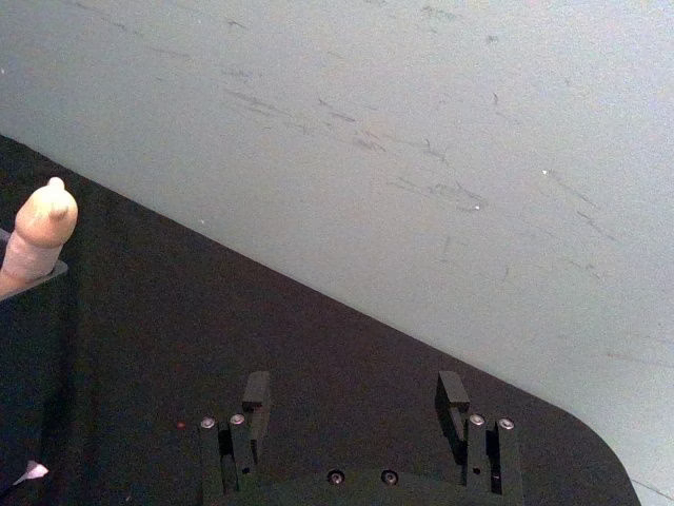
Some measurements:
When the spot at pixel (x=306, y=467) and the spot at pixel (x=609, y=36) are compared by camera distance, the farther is the spot at pixel (x=609, y=36).
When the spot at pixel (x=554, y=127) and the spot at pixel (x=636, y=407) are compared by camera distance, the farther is the spot at pixel (x=636, y=407).
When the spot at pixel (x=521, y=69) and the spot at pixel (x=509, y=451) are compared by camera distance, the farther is the spot at pixel (x=521, y=69).
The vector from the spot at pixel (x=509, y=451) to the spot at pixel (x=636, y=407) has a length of three hundred eighty-six millimetres.
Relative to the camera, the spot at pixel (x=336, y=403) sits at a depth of three hundred twenty-three millimetres.
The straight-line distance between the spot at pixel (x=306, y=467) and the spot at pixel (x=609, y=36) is three hundred eighty-two millimetres.
